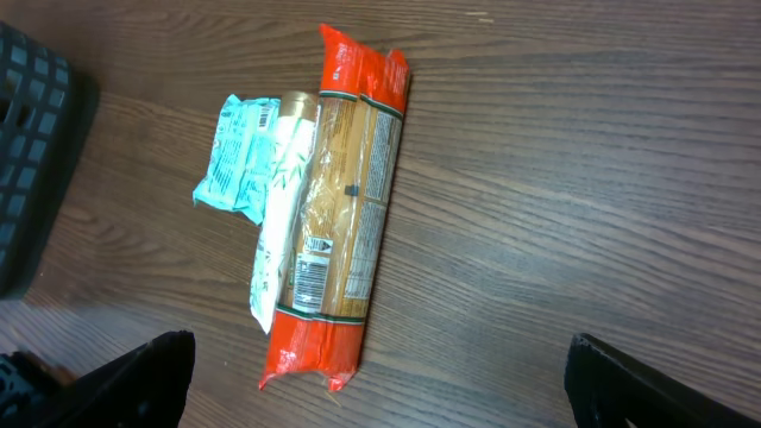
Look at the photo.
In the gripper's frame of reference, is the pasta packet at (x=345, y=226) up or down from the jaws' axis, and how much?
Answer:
You'd move 7.0 centimeters down.
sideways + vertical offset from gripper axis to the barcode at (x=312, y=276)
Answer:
It's 5.3 centimeters to the left and 10.2 centimeters down in the gripper's frame.
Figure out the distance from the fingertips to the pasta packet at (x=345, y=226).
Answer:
22.3 centimeters in a straight line.
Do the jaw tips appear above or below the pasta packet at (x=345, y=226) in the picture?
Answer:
The jaw tips appear below the pasta packet at (x=345, y=226) in the picture.
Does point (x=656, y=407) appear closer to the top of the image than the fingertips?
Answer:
No.
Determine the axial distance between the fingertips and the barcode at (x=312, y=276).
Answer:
Around 18.5 centimeters to go.
